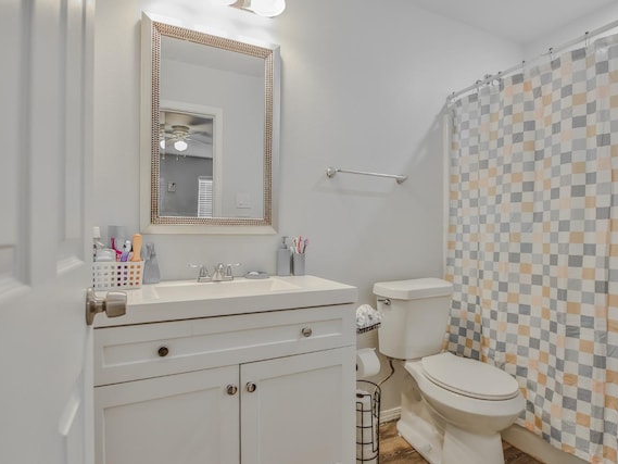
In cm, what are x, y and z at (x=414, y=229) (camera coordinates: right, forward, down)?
(66, 213, -1)

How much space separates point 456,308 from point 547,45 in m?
1.96

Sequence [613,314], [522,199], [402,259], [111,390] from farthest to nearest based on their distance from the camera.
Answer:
1. [402,259]
2. [522,199]
3. [613,314]
4. [111,390]

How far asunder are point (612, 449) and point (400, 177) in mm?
1539

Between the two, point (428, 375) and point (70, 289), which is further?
point (428, 375)

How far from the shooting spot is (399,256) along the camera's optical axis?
81.8 inches

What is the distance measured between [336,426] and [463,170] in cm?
160

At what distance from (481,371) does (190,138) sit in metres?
1.77

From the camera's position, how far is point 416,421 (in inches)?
74.1

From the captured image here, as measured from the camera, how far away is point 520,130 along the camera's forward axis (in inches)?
69.6

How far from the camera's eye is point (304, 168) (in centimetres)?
181

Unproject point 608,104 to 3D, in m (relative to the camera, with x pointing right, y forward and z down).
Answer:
(1.26, 1.45, -0.54)

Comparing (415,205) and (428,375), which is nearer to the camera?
(428,375)

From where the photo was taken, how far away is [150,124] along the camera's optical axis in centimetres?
148

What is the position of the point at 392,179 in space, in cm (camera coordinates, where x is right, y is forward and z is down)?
(51, 207, -32)

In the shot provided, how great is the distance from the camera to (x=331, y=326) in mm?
1329

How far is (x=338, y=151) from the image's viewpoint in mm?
1906

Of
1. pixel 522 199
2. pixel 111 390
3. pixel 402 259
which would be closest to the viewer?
pixel 111 390

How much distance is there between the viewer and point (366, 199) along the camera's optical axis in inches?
78.2

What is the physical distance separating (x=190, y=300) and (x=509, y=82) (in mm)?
1917

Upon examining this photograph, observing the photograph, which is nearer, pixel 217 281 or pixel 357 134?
pixel 217 281

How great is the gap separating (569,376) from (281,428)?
4.23ft

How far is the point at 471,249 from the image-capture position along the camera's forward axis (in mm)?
2022
